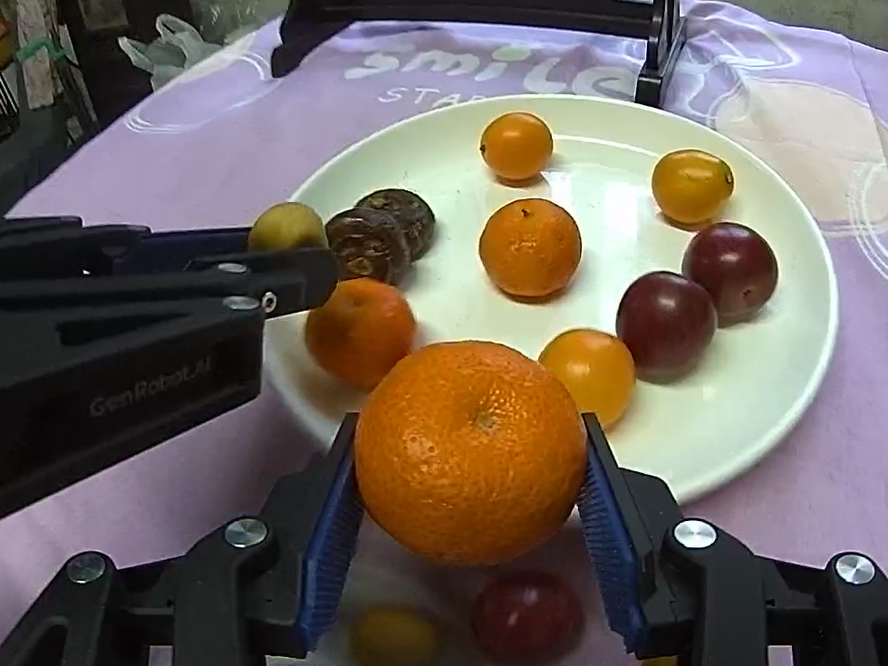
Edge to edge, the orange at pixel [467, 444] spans 4.3 cm.
